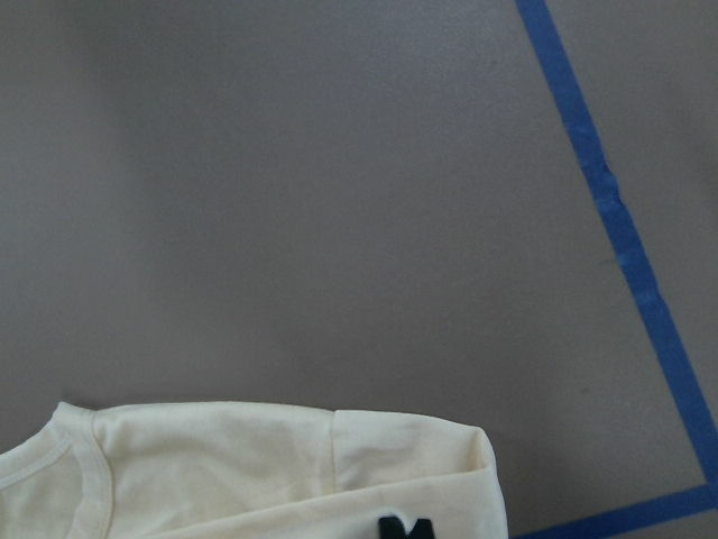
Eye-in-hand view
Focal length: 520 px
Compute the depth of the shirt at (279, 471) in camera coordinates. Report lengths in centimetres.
22.5cm, roughly.
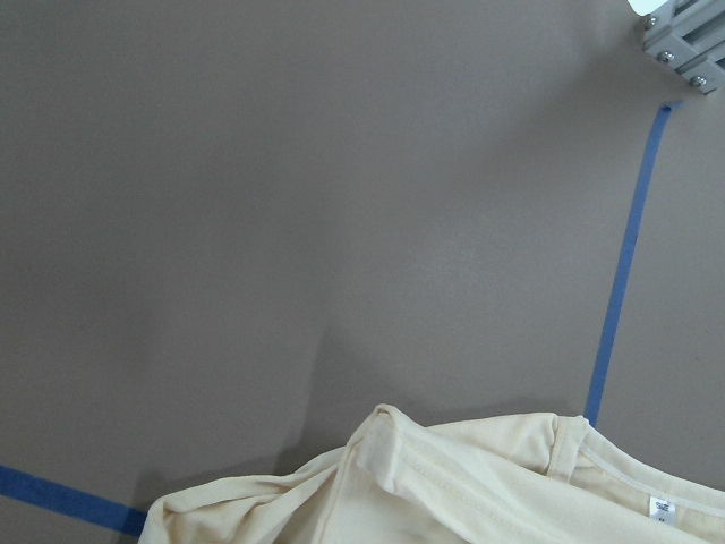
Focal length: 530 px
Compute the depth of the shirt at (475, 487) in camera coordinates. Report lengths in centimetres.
26.4cm, roughly.
